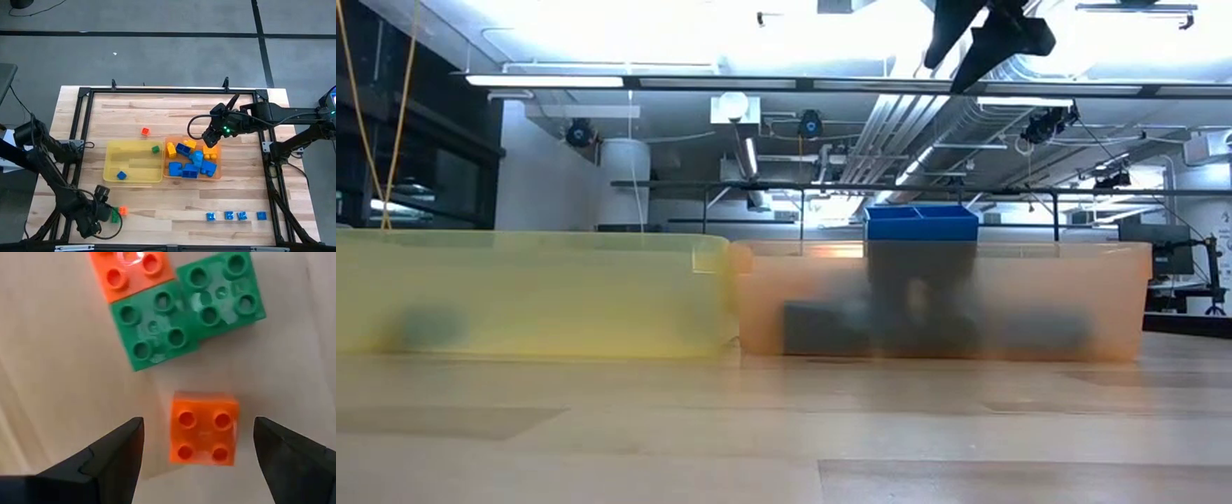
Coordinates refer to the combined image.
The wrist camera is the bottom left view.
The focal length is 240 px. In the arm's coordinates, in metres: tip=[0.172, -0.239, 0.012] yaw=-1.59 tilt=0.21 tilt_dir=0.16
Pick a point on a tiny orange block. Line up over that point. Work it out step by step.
Tiny orange block: at (205, 428)
Going straight down, the gripper lands at: (201, 428)
Error right in the picture ≈ 0.002 m
Error up in the picture ≈ 0.000 m
Picture right, in the arm's axes = (cos(yaw), sin(yaw)) = (cos(-1.59), sin(-1.59)) = (-0.019, -1.000)
Picture up, in the arm's axes = (-sin(yaw), cos(yaw)) = (1.000, -0.019)
Move = error right * picture right + error up * picture up = 0.002 * (-0.019, -1.000) + 0.000 * (1.000, -0.019) = (0.000, -0.002) m
New position = tip + move = (0.172, -0.239) + (0.000, -0.002) = (0.172, -0.241) m
Distance to move = sqrt(0.000^2 + (-0.002)^2) = 0.002 m
Lined up before moving (within 0.02 m)? 0.002 < 0.02, so yes
